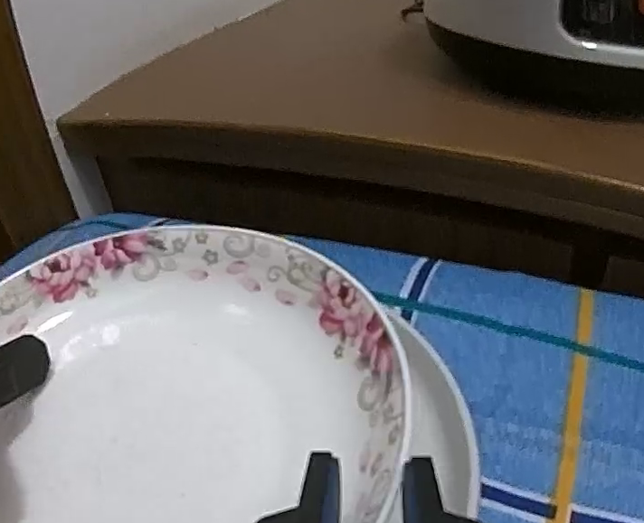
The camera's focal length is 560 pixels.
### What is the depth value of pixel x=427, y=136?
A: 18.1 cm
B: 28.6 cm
B

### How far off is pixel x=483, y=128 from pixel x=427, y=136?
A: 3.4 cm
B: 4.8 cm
A

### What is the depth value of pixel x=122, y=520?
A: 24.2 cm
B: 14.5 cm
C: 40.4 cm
B

